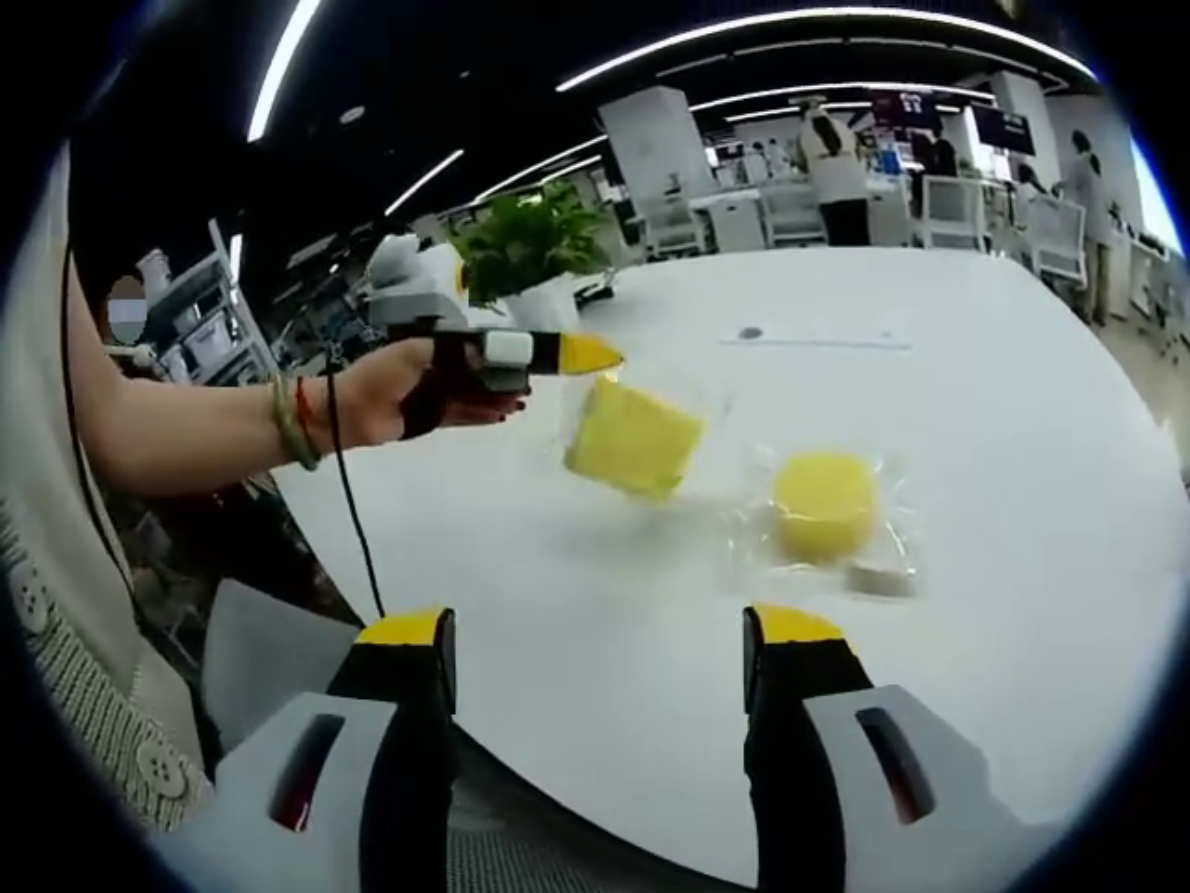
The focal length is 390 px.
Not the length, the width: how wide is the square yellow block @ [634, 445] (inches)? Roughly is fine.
Around 3 in
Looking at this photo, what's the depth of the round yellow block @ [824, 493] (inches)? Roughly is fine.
Around 10 in
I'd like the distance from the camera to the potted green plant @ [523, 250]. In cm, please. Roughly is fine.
Around 65 cm
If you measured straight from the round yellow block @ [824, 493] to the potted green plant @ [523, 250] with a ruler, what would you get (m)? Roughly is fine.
Around 0.63 m
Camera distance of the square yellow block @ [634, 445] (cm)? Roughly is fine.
Around 28 cm
